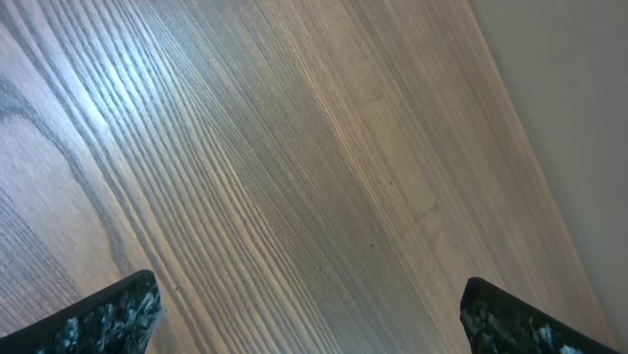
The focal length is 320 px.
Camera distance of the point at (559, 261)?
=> 56.8 centimetres from the camera.
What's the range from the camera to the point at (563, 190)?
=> Around 58.7 centimetres.
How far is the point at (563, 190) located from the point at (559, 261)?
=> Just about 13.0 centimetres.
